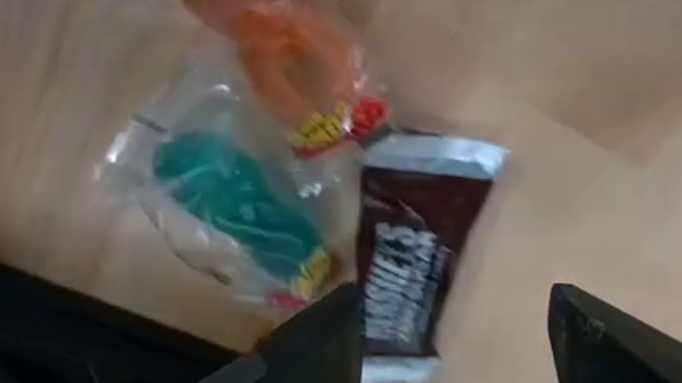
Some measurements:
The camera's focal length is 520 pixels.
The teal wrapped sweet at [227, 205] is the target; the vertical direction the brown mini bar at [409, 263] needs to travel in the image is up.
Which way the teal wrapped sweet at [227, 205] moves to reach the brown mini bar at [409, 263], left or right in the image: right.
